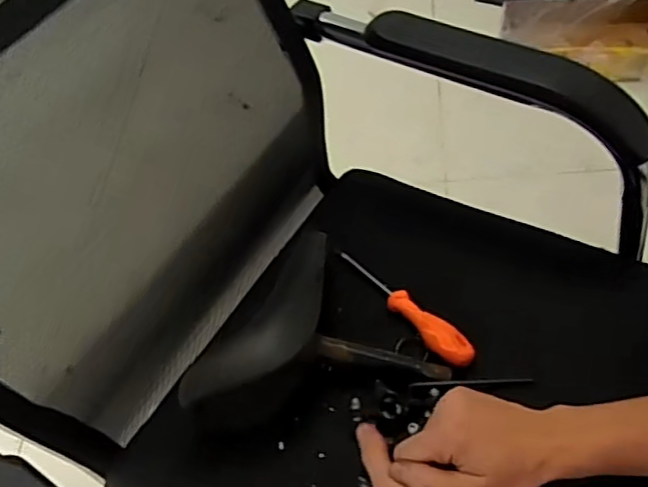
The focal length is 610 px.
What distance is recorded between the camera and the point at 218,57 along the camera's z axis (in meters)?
0.624

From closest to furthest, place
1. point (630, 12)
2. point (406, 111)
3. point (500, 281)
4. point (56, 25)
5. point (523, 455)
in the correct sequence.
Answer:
point (523, 455) → point (56, 25) → point (500, 281) → point (406, 111) → point (630, 12)

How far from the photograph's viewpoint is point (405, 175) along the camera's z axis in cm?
130.9

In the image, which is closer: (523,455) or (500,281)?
(523,455)

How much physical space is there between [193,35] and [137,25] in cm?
5.5

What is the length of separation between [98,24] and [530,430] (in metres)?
0.467

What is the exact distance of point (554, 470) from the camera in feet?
1.357

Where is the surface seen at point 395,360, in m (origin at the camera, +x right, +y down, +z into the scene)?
(0.069, 0.112, 0.584)

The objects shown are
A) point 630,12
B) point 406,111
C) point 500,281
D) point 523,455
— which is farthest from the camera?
point 630,12

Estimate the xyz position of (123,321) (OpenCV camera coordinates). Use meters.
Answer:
(-0.195, 0.076, 0.603)

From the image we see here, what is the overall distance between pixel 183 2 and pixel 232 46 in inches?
2.53

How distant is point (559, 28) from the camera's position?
142.8 centimetres

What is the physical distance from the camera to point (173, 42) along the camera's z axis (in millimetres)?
601

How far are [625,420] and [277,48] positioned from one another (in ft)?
1.529

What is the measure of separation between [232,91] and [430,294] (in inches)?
11.86

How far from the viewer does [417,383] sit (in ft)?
1.856

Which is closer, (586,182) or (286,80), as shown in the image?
(286,80)

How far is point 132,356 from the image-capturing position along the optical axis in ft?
2.057

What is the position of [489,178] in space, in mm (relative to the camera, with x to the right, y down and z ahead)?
(354, -138, 1298)

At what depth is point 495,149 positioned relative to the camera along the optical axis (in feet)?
4.103

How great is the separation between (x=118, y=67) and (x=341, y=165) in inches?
30.24

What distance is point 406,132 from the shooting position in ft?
4.059

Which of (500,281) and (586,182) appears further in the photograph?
(586,182)
